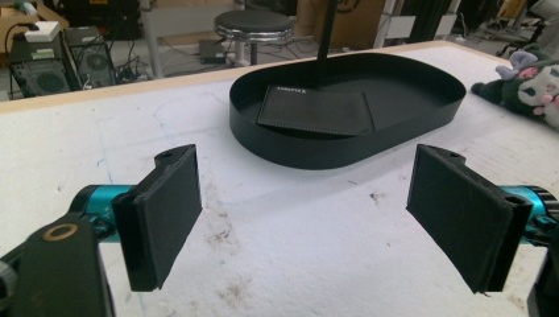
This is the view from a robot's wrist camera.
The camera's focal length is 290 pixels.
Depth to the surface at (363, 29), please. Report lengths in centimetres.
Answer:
255.0 centimetres
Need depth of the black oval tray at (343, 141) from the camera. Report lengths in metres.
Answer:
0.232 metres
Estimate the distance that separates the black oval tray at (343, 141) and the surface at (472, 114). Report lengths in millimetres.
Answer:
227 millimetres
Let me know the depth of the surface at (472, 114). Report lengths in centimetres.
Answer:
35.2 centimetres
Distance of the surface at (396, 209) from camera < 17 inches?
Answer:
yep
